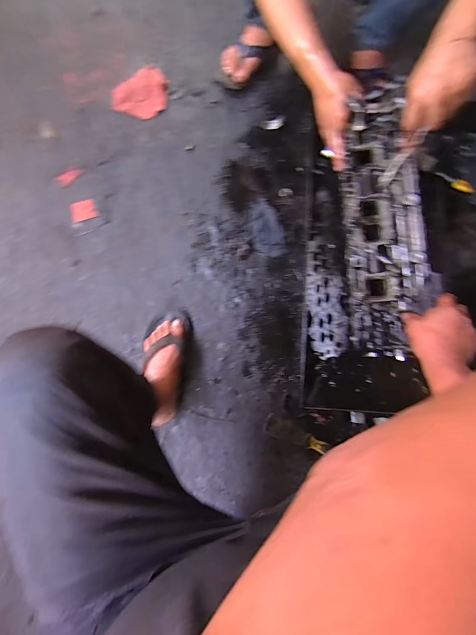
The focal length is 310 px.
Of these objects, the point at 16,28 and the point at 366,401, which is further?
the point at 16,28

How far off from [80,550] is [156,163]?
2.784 feet

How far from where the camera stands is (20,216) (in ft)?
2.715

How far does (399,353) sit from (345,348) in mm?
238

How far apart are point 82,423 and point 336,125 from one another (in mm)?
665

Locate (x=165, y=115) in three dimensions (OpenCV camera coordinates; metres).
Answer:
(-0.206, -0.578, 0.876)

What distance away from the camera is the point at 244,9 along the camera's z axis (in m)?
0.877

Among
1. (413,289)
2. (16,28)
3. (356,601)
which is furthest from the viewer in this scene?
(16,28)

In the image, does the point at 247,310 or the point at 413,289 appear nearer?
the point at 413,289

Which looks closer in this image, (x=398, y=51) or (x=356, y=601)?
(x=356, y=601)

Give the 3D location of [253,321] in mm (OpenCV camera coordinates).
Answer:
(37, 11, 755)

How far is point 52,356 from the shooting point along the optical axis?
0.923ft

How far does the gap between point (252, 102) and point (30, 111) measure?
2.146 ft

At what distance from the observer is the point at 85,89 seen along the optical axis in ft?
2.981

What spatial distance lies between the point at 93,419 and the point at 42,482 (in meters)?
0.069

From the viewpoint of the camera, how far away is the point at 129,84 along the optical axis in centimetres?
86.6

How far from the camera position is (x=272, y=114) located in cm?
85.9

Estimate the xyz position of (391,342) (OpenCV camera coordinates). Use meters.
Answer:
(0.274, 0.044, 0.547)

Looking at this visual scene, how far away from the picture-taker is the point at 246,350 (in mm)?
747

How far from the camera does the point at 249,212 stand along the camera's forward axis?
31.92 inches

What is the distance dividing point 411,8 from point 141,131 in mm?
685

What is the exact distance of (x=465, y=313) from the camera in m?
0.454

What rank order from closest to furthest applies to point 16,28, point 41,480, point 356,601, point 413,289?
1. point 356,601
2. point 41,480
3. point 413,289
4. point 16,28
